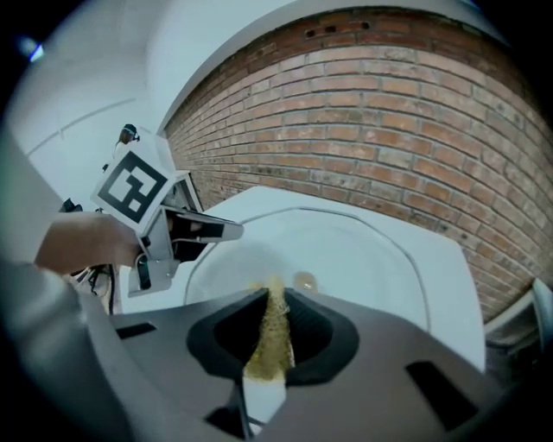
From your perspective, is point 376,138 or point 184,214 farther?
point 376,138

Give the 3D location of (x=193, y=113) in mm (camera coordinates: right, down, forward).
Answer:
(-681, -893, 764)

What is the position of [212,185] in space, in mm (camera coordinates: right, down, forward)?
(-611, -354, 1114)

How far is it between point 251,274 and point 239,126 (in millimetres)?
743

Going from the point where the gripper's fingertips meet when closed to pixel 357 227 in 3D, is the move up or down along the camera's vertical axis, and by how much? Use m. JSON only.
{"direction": "up", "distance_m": 0.042}

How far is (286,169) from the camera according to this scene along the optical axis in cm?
58.2

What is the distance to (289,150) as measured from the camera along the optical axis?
1.722 feet

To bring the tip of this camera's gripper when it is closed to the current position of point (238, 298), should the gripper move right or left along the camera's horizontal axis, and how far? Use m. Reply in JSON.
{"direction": "left", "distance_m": 0.021}

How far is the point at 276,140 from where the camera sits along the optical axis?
0.529 meters

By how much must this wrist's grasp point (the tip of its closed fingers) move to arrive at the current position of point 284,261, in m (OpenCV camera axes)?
(0.020, 0.019, 0.134)

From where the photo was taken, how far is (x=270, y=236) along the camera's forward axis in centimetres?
30.2

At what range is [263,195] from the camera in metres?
0.492

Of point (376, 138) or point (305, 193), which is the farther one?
point (305, 193)

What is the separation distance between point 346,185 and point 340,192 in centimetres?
4.2

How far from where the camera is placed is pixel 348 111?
0.317m

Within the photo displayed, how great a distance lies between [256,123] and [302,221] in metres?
0.547

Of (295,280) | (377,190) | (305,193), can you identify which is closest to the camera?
(295,280)

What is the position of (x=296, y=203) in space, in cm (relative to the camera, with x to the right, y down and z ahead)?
(6.2, -6.6, 42.3)

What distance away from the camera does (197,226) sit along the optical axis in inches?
5.51

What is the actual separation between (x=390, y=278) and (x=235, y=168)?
90.6 cm

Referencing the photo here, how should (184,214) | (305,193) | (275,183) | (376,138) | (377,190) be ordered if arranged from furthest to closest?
(275,183), (305,193), (377,190), (376,138), (184,214)

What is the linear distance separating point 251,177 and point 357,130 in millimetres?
593

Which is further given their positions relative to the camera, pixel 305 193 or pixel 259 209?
pixel 305 193

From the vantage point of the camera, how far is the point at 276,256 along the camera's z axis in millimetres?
251

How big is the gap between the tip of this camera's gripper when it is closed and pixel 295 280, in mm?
108

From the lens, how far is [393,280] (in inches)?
6.90

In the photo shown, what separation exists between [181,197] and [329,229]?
2.467m
